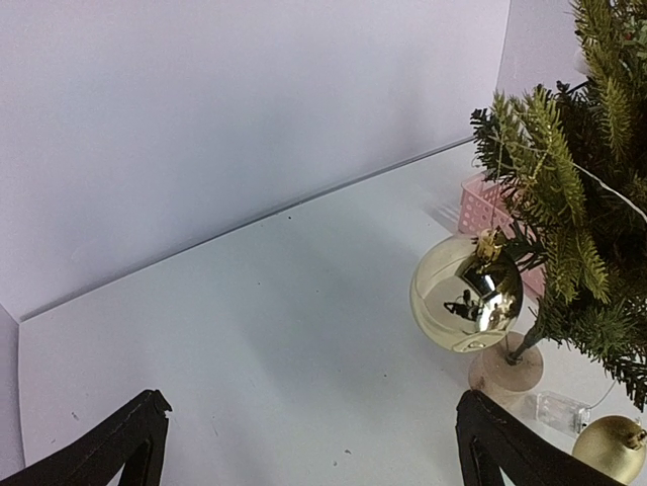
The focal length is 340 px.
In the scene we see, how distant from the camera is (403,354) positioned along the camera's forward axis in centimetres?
37.1

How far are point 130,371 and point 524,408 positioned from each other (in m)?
0.461

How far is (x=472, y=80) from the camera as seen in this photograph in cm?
69.2

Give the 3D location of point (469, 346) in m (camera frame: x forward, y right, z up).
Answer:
(0.146, 0.073, -0.051)

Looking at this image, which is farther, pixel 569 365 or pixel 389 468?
pixel 569 365

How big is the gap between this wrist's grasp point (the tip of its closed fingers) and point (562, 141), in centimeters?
12.5

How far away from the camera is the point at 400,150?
690 millimetres

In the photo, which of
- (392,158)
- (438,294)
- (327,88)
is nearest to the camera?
(438,294)

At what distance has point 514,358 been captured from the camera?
0.985 ft

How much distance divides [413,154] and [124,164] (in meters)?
0.574

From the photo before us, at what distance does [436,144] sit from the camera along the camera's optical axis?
2.451ft

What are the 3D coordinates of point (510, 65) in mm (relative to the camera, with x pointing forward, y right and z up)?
(702, 496, 435)

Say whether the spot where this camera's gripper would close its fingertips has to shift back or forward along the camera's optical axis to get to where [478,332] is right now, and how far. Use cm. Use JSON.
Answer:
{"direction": "forward", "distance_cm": 4.9}

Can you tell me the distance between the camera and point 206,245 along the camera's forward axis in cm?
51.6

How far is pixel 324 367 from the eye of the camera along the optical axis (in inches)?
14.37

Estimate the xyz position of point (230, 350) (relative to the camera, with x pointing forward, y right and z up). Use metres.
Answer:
(0.382, -0.098, -0.133)

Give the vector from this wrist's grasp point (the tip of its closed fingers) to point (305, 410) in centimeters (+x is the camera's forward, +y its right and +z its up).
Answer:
(23.4, -0.9, -12.7)

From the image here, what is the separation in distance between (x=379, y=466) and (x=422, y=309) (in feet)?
0.742

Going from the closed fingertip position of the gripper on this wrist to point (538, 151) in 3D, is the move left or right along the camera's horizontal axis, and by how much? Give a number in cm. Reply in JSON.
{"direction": "right", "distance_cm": 7.9}

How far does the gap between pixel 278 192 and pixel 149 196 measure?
0.217 m

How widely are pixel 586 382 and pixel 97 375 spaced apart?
2.010ft

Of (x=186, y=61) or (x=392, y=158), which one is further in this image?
(x=392, y=158)

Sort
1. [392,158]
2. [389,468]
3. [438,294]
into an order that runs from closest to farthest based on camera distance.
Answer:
[438,294] → [389,468] → [392,158]

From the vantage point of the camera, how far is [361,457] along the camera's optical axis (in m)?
0.287

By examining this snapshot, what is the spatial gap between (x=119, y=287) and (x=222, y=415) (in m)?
0.260

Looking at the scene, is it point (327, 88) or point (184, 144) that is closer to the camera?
point (184, 144)

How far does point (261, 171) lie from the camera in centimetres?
53.4
